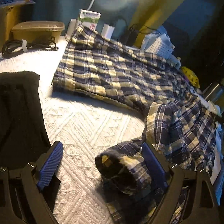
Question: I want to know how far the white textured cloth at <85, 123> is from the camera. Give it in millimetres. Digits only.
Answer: 136

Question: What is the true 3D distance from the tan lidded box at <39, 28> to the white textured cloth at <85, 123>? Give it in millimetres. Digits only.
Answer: 284

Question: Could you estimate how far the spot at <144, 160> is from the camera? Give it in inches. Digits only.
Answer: 3.6

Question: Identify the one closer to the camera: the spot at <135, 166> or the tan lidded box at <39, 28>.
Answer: spot at <135, 166>

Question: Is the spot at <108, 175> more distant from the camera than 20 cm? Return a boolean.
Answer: false

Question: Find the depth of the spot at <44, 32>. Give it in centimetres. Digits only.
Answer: 19.3

